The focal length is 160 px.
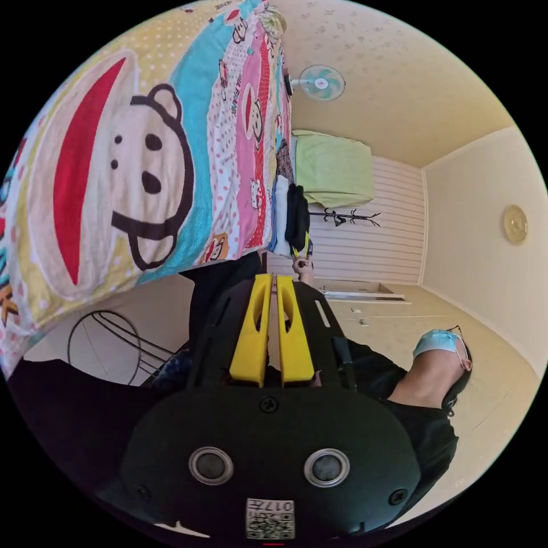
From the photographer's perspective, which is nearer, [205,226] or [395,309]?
[205,226]

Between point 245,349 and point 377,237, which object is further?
point 377,237

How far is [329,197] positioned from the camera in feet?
6.125

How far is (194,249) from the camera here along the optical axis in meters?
0.210

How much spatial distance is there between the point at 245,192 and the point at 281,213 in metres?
0.331

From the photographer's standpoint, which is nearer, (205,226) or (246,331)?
(246,331)

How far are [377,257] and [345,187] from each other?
3.824 feet

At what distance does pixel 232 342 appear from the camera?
73mm

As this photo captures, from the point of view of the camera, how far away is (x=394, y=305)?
1.486 metres

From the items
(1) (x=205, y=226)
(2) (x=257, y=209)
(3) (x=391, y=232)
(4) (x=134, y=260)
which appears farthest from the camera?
(3) (x=391, y=232)

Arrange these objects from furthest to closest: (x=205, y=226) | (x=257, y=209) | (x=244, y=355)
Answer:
(x=257, y=209), (x=205, y=226), (x=244, y=355)

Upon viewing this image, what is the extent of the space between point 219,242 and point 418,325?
5.536ft

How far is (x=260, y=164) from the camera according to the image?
16.65 inches

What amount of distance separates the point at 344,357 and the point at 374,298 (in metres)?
1.945

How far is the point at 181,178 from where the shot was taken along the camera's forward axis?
0.135m

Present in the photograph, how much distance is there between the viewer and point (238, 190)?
298 millimetres

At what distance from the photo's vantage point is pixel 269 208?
54.2 centimetres

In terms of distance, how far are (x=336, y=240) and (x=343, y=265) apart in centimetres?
39.7

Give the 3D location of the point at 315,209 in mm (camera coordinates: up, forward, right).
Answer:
(988, 2091, 535)

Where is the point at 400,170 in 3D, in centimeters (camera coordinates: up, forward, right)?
(174.0, 173.5, 196.1)

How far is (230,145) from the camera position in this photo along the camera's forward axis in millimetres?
236

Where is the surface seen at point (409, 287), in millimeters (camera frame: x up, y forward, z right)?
(-120, 2087, 2134)

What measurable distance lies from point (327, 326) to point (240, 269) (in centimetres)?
41.5
